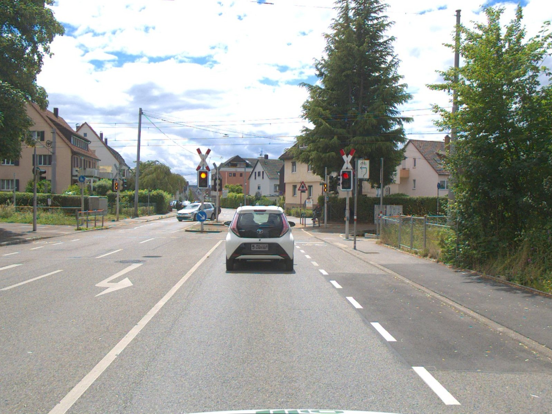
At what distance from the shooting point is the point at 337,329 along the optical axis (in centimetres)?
697

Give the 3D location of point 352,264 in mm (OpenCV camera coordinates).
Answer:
(2038, 1447, 14814)

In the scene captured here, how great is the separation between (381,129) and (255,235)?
30.0m

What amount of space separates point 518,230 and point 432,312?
20.4 feet

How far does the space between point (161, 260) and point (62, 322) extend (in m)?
7.86

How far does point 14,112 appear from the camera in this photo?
22.1m

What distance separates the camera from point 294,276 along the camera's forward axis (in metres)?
12.0

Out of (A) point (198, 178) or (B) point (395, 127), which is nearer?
(A) point (198, 178)

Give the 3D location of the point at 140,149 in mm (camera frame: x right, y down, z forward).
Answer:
(-13015, -5278, 53354)

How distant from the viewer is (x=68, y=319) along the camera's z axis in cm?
730

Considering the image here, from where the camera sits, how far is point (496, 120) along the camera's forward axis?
12470 mm

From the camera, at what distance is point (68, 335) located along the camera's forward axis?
6439mm

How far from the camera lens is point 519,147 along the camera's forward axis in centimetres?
1295

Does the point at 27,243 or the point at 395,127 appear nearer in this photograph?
the point at 27,243

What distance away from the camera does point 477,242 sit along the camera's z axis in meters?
13.2

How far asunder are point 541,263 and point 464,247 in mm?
2501

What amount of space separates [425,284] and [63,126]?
7518cm

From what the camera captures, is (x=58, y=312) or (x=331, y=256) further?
(x=331, y=256)

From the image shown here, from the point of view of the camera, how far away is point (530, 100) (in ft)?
40.5

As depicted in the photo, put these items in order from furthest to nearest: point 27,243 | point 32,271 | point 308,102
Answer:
point 308,102 → point 27,243 → point 32,271

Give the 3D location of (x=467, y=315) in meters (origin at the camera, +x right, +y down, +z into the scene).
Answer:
(2.73, 1.48, 8.00)

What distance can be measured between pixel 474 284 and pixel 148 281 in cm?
636

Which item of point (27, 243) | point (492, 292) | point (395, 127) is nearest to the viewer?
point (492, 292)
